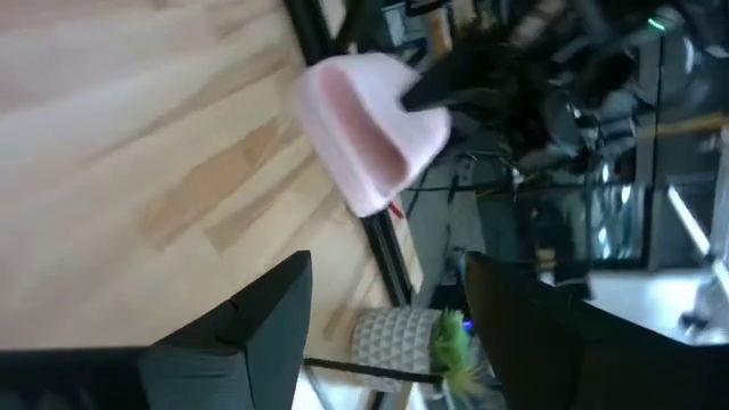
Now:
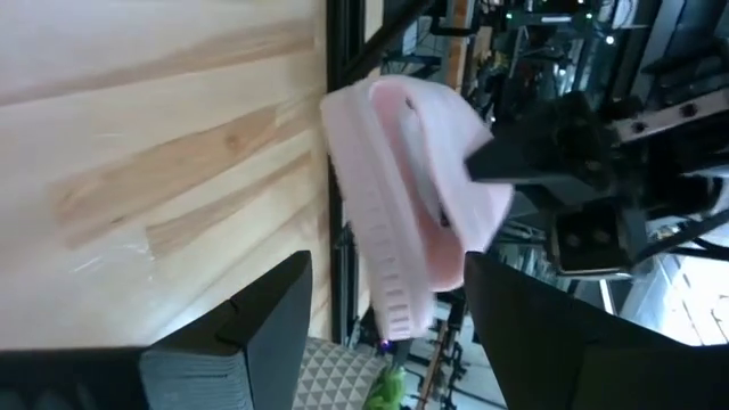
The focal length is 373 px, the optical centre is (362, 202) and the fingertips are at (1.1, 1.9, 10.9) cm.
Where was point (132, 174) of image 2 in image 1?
[184, 191]
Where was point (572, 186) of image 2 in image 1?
[484, 94]
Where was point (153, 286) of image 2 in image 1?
[222, 271]
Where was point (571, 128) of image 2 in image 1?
[477, 53]
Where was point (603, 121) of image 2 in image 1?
[498, 40]
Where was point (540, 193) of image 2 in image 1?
[474, 108]
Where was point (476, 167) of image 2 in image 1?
[409, 102]
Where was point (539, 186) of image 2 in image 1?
[469, 103]
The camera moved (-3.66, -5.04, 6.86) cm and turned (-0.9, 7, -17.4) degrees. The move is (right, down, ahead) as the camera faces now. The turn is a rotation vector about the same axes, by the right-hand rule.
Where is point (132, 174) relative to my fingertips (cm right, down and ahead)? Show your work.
In image 1: (184, 191)
Lens distortion: small
Without the rotation = (184, 191) rotated by (0.9, -7, 17.4) degrees = (138, 121)
Disparity in y = 121 - 174 = -53 px
Pixels from centre = 121 - 202 = -81 px
Depth = (focal length · move down - pixels from centre · move ahead) / disparity = (373 · (-5.04) - (-81) · 6.86) / (-53) = (-1879.92 - (-555.66)) / (-53) = -1324.26 / (-53) = 25.0 cm
Right of the camera ≈ -15.6 cm
Down from the camera ≈ -1.8 cm
From the fingertips = (right, down, depth) - fingertips = (-15.6, -1.8, 25.0) - (1.1, 1.9, 10.9) = (-16.7, -3.7, 14.1) cm
If I closed now, would that point be between the fingertips? no
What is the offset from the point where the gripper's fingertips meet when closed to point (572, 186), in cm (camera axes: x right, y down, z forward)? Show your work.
In image 1: (484, 94)
Lens distortion: small
Without the rotation = (484, 94) rotated by (0.9, -7, 17.4) degrees = (463, 125)
Disparity in x = 463 - 572 = -109 px
Pixels from centre = 463 - 362 = 101 px
Depth = (focal length · move right - pixels from centre · move ahead) / disparity = (373 · (-3.66) - 101 · 6.86) / (-109) = (-1365.18 - 692.86) / (-109) = -2058.04 / (-109) = 18.9 cm
Right of the camera = (x - centre x) · depth / focal length = (572 - 362) · 18.9 / 373 = 10.6 cm
Down from the camera = (y - centre y) · depth / focal length = (186 - 202) · 18.9 / 373 = -0.8 cm
From the fingertips = (right, down, depth) - fingertips = (10.6, -0.8, 18.9) - (1.1, 1.9, 10.9) = (9.5, -2.7, 8.0) cm
If I closed now, would that point be between the fingertips? no
